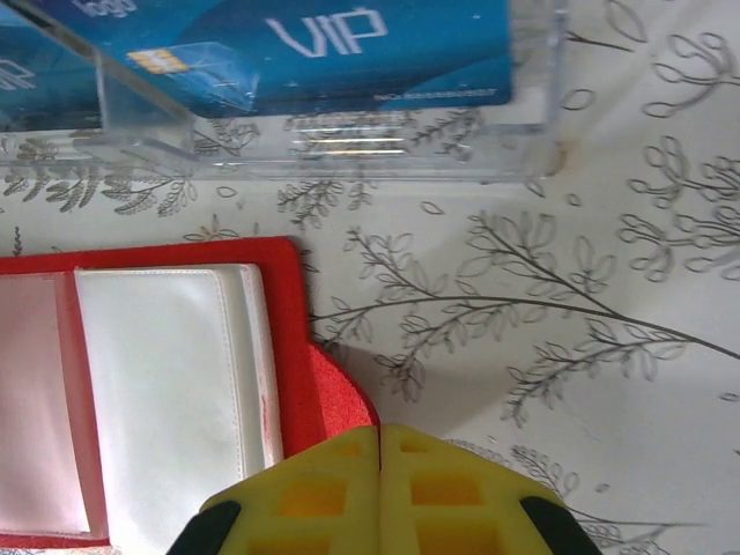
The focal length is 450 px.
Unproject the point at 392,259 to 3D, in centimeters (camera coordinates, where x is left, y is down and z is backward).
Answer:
(-0.5, -0.5, -11.7)

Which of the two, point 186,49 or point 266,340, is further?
point 266,340

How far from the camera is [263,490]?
2.59 inches

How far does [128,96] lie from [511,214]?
9.6 cm

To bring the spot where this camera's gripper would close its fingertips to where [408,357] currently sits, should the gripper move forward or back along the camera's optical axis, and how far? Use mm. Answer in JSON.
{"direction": "forward", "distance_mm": 25}

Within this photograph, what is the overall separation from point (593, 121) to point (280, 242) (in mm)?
82

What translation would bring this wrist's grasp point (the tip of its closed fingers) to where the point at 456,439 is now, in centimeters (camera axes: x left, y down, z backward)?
(-2.0, 0.7, -2.3)

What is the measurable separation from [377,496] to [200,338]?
0.08 meters

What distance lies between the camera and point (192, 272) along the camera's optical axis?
0.13 m

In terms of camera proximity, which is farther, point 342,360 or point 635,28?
point 342,360

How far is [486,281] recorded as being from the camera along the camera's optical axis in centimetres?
11.0

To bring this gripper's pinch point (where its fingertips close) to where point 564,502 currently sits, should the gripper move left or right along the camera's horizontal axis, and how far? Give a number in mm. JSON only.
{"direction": "right", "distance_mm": 46}

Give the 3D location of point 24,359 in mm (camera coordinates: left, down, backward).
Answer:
(122, 29, -156)

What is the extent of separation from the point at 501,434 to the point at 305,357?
0.180 feet

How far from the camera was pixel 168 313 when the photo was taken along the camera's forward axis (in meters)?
0.13

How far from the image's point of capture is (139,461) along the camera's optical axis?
14.3 cm

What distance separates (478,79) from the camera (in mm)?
92

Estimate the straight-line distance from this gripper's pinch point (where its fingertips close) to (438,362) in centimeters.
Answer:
3.1

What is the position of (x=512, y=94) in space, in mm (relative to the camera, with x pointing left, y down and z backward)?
(-30, -39, -97)

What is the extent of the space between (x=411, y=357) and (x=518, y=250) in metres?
0.04

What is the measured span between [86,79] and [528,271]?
0.12m

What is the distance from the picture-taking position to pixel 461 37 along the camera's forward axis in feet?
0.26

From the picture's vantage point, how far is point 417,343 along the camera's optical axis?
11.7cm

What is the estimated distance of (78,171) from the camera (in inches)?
5.93

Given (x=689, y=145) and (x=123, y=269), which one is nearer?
(x=689, y=145)
